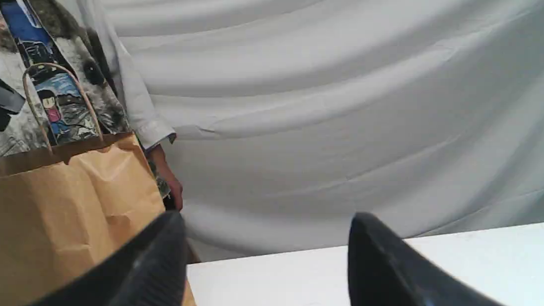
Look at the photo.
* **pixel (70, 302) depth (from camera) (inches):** 2.9
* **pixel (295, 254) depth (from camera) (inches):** 27.4
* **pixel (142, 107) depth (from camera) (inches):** 39.4
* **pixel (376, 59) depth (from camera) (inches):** 41.7
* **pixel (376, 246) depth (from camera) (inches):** 3.8
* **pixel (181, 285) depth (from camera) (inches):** 4.6
